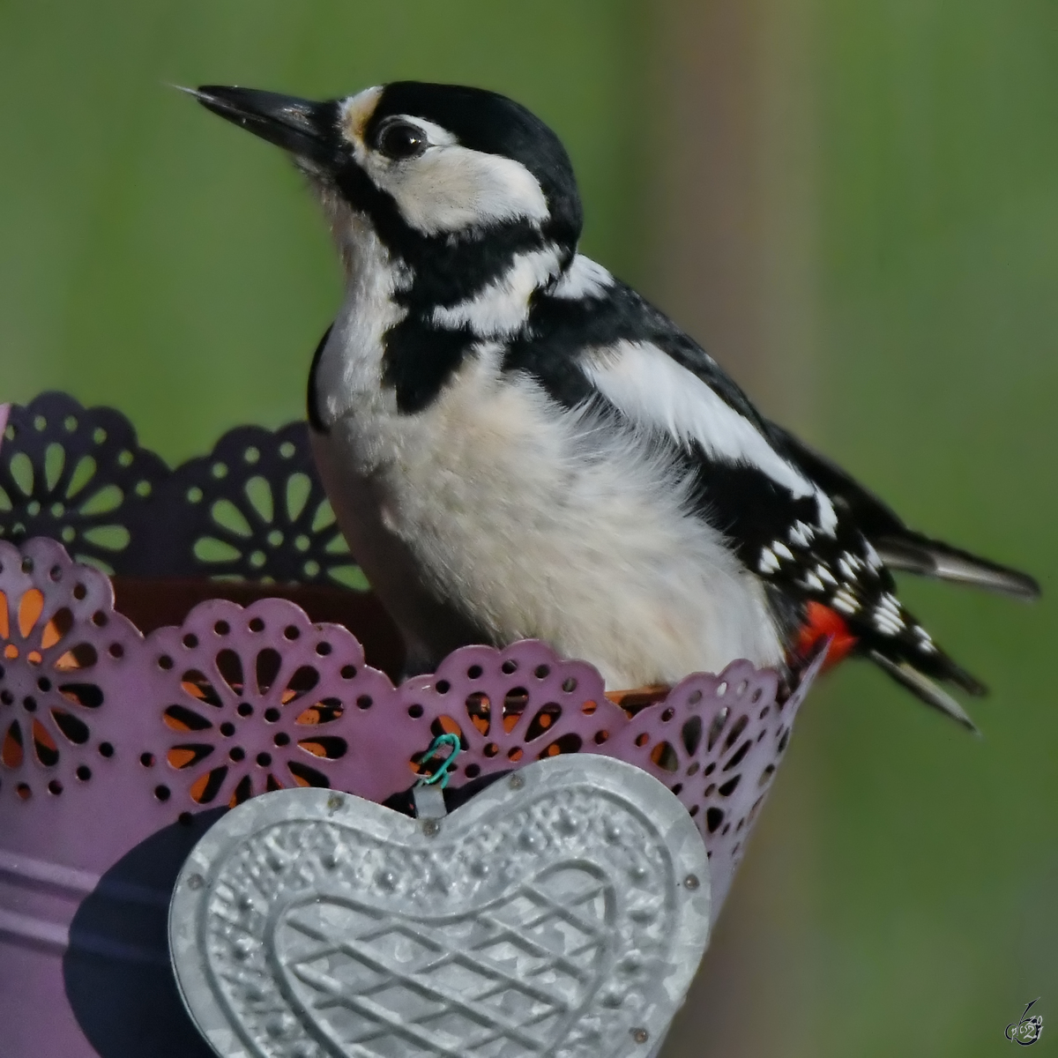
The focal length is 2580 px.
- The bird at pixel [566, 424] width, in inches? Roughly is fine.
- I'd put it at 3 inches.
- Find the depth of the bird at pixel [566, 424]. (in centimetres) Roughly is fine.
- Looks like 42 centimetres.
